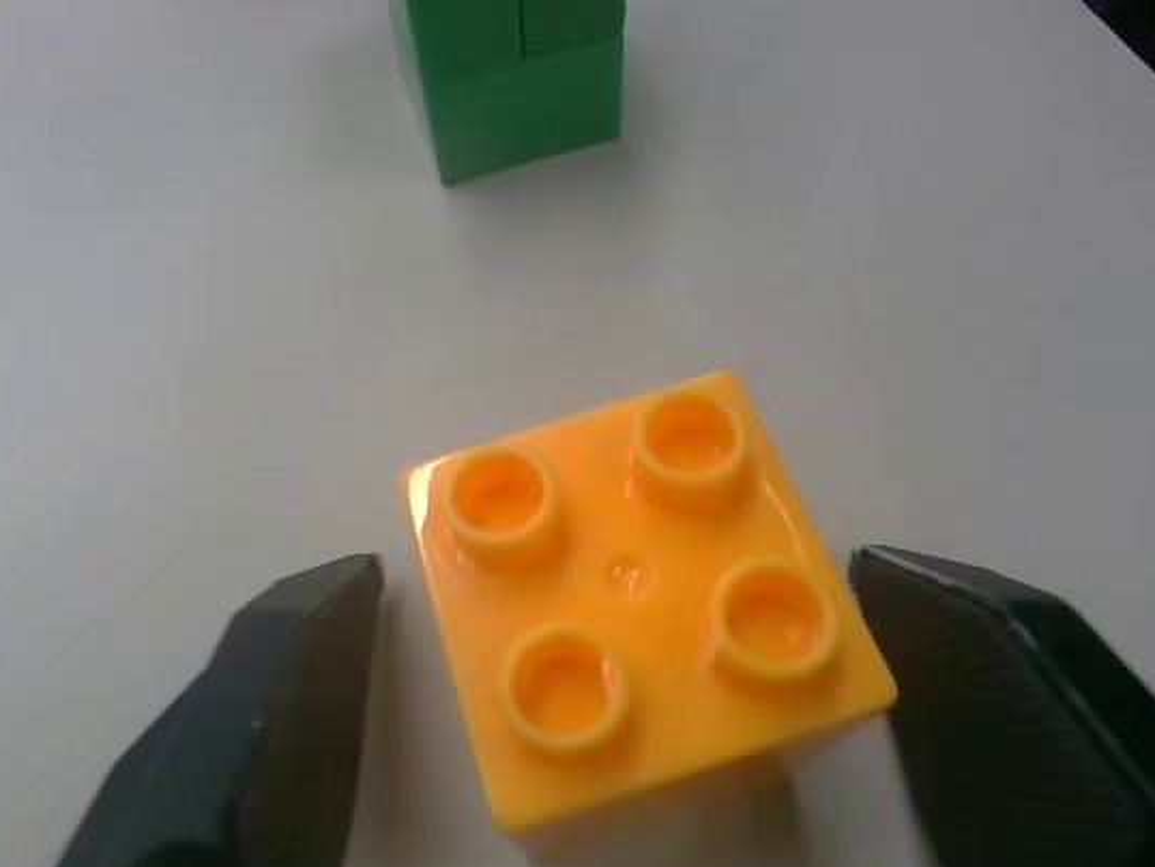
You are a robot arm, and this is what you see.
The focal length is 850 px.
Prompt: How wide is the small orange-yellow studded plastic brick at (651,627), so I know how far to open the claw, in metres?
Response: about 0.035 m

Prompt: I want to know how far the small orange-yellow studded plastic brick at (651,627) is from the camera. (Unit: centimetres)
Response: about 7.5 cm

